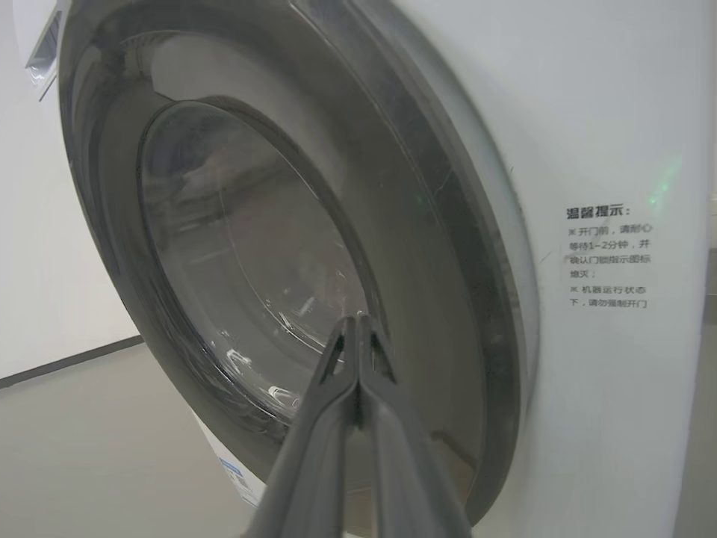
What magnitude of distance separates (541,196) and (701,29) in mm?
64

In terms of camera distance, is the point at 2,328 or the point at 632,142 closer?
the point at 632,142

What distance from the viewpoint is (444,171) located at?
0.376ft

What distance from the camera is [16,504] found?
2.448 ft

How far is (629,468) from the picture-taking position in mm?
172

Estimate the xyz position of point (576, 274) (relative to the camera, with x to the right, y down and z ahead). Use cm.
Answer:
(8.7, 0.2, 14.8)

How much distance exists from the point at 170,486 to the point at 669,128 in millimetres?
897

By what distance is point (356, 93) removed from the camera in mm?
122

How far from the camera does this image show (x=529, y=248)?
0.155m

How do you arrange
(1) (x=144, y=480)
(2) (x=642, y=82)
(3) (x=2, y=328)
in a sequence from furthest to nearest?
(3) (x=2, y=328) → (1) (x=144, y=480) → (2) (x=642, y=82)

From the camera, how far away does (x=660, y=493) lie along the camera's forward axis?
6.63 inches

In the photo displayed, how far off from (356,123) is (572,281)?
10.6cm

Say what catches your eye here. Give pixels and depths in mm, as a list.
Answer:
- printed notice [608, 258]: 139 mm

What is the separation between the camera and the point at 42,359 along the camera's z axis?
49.34 inches

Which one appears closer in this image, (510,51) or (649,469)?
(510,51)

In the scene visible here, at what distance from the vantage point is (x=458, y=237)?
0.119m

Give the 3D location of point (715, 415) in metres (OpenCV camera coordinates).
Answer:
(0.537, 0.221, 0.542)

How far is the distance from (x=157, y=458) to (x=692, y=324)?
0.954 metres
